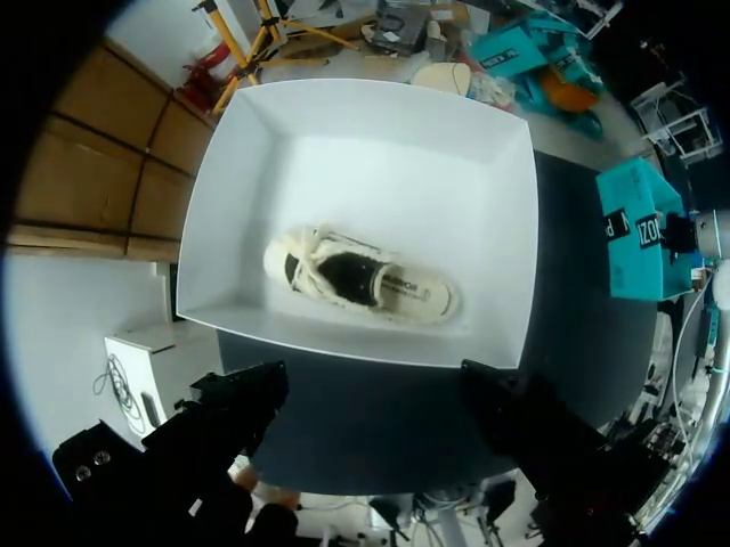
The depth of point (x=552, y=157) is 34 centimetres.
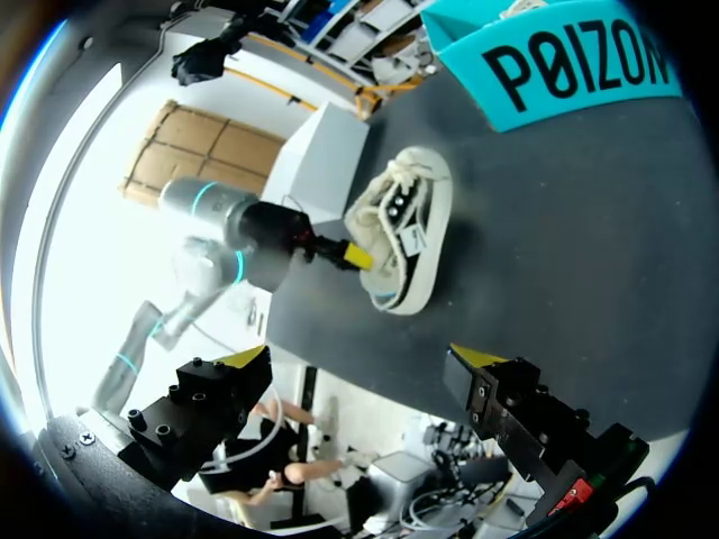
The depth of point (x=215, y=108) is 136 centimetres.
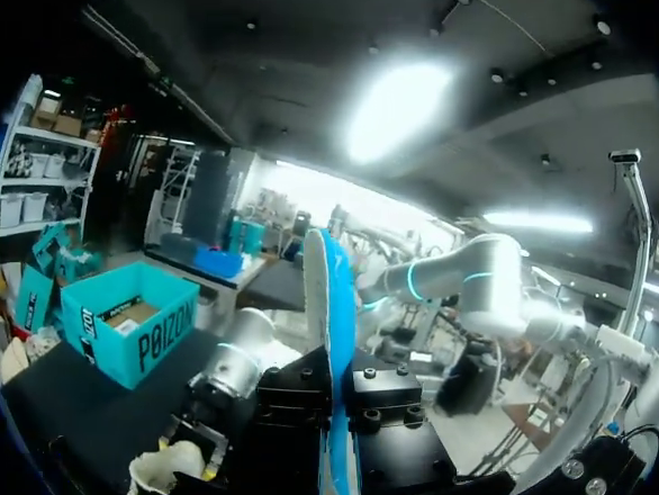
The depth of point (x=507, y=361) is 195 centimetres.
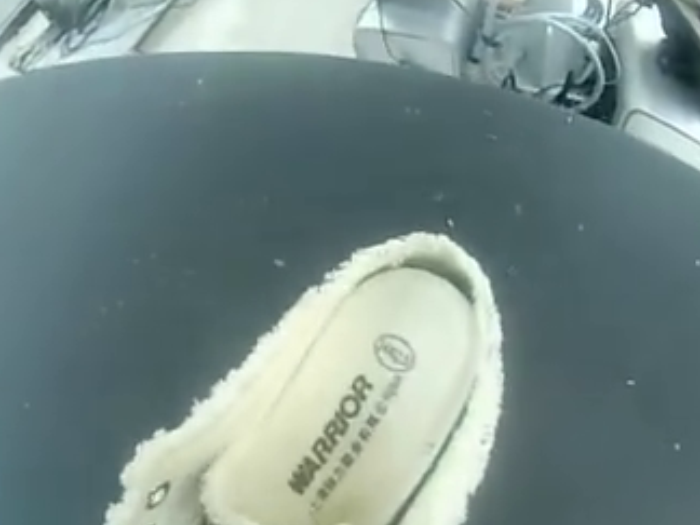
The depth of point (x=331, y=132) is 24 centimetres.
